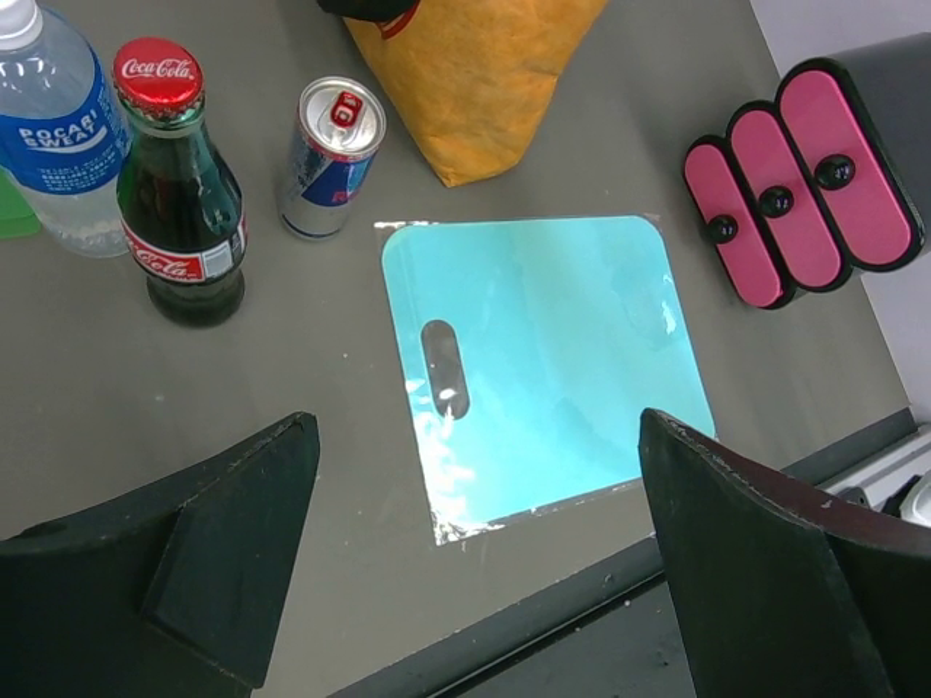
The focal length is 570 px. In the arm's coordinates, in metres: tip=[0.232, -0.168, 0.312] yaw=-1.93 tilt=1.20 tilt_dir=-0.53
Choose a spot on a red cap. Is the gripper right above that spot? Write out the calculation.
Red cap: pixel (156, 76)
Going straight down, the gripper lands at: (319, 483)
Offset right in the image ≈ -0.097 m
Offset up in the image ≈ 0.116 m
Image right, in the arm's axes = (cos(yaw), sin(yaw)) = (cos(-1.93), sin(-1.93)) = (-0.352, -0.936)
Image up, in the arm's axes = (-sin(yaw), cos(yaw)) = (0.936, -0.352)
Move = offset right × image right + offset up × image up = -0.097 × (-0.352, -0.936) + 0.116 × (0.936, -0.352) = (0.143, 0.050) m
Target = tip + move = (0.232, -0.168) + (0.143, 0.050) = (0.375, -0.118) m
Length of the move = √(0.143² + 0.050²) = 0.151 m
Lined up (within 0.02 m)? 0.151 ≥ 0.02, so no
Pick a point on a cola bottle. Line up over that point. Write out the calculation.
Cola bottle: pixel (179, 197)
Going straight down, the gripper lands at: (319, 483)
Offset right in the image ≈ -0.094 m
Offset up in the image ≈ 0.108 m
Image right, in the arm's axes = (cos(yaw), sin(yaw)) = (cos(-1.93), sin(-1.93)) = (-0.352, -0.936)
Image up, in the arm's axes = (-sin(yaw), cos(yaw)) = (0.936, -0.352)
Move = offset right × image right + offset up × image up = -0.094 × (-0.352, -0.936) + 0.108 × (0.936, -0.352) = (0.134, 0.050) m
Target = tip + move = (0.232, -0.168) + (0.134, 0.050) = (0.366, -0.118) m
Length of the move = √(0.134² + 0.050²) = 0.143 m
Lined up before moving (within 0.02 m)? 0.143 ≥ 0.02, so no
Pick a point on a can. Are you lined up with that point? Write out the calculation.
Can: pixel (341, 117)
Going straight down, the gripper lands at: (319, 483)
Offset right in the image ≈ -0.024 m (measured in the arm's xy plane; from this camera angle, the point appears right of the landing spot)
Offset up in the image ≈ 0.204 m
Image right, in the arm's axes = (cos(yaw), sin(yaw)) = (cos(-1.93), sin(-1.93)) = (-0.352, -0.936)
Image up, in the arm's axes = (-sin(yaw), cos(yaw)) = (0.936, -0.352)
Move = offset right × image right + offset up × image up = -0.024 × (-0.352, -0.936) + 0.204 × (0.936, -0.352) = (0.199, -0.049) m
Target = tip + move = (0.232, -0.168) + (0.199, -0.049) = (0.431, -0.217) m
Length of the move = √(0.199² + (-0.049)²) = 0.205 m
Lined up (within 0.02 m)? 0.205 ≥ 0.02, so no
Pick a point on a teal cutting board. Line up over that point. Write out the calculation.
Teal cutting board: pixel (563, 313)
Going straight down, the gripper lands at: (319, 483)
Offset right in the image ≈ 0.207 m
Offset up in the image ≈ 0.159 m
Image right, in the arm's axes = (cos(yaw), sin(yaw)) = (cos(-1.93), sin(-1.93)) = (-0.352, -0.936)
Image up, in the arm's axes = (-sin(yaw), cos(yaw)) = (0.936, -0.352)
Move = offset right × image right + offset up × image up = 0.207 × (-0.352, -0.936) + 0.159 × (0.936, -0.352) = (0.076, -0.250) m
Target = tip + move = (0.232, -0.168) + (0.076, -0.250) = (0.308, -0.418) m
Length of the move = √(0.076² + (-0.250)²) = 0.261 m
Lined up before moving (within 0.02 m)? 0.261 ≥ 0.02, so no
